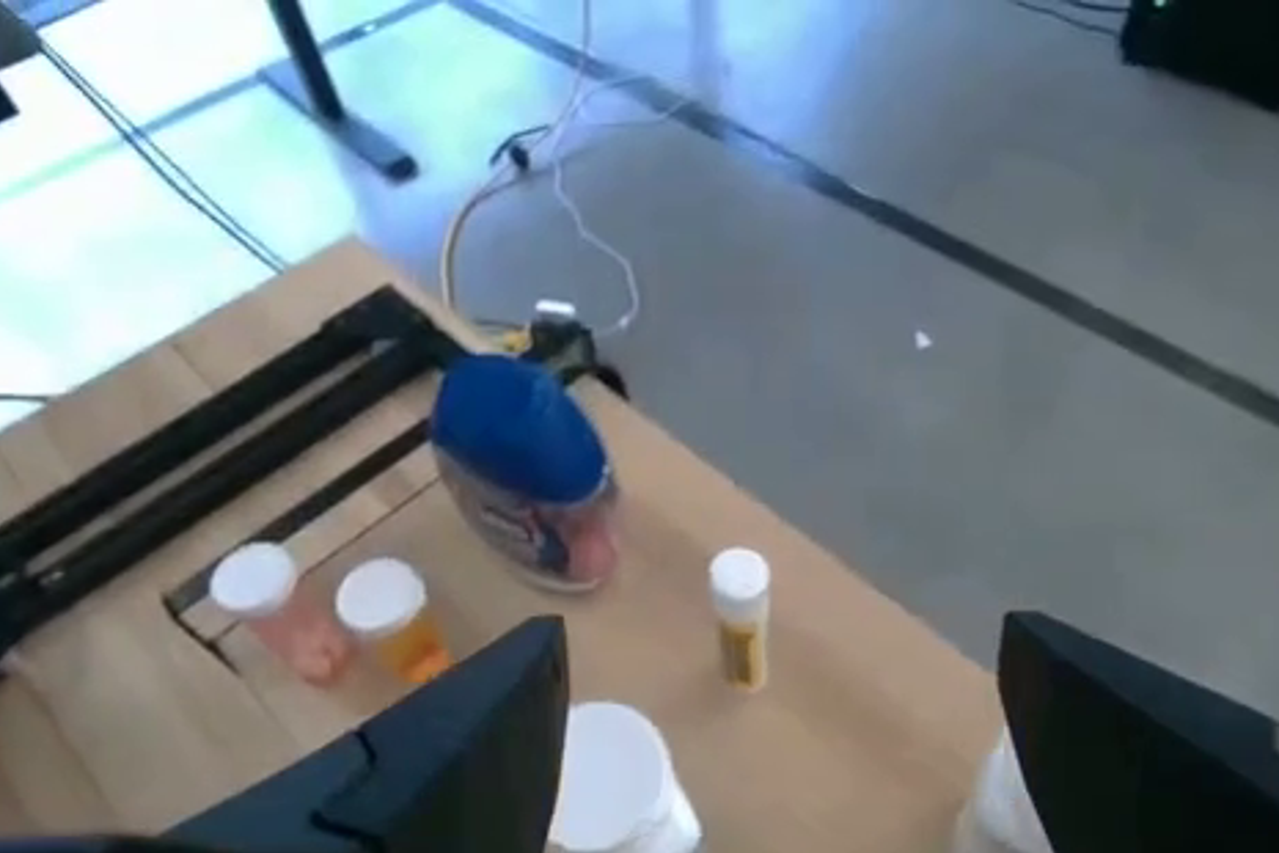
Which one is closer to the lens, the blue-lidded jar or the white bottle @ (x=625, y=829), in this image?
Closer: the white bottle
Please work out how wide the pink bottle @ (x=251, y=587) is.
Something like 2.5 cm.
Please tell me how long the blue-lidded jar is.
It's 9.8 cm long.
